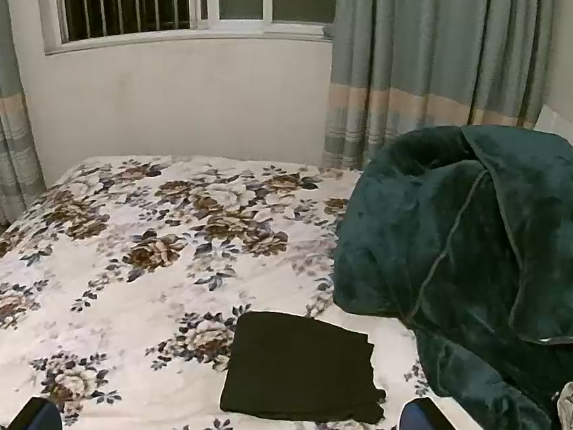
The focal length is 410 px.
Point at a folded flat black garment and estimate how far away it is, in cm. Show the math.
Location: (301, 378)
Opposite edges: (229, 360), (373, 378)
Size in the image = sqrt((373 - 229)^2 + (378 - 360)^2) = 145 px
Physical size ≈ 31.6 cm
Distance = focal length * physical size / size in the image = 410 * 31.6 / 145 = 89.4 cm
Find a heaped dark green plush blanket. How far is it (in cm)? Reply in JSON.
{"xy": [494, 260], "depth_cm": 82.7}
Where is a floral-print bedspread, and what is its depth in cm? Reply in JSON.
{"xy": [106, 294], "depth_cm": 104.1}
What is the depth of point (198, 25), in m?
1.56
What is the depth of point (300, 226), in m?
1.22
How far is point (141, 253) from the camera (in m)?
1.17
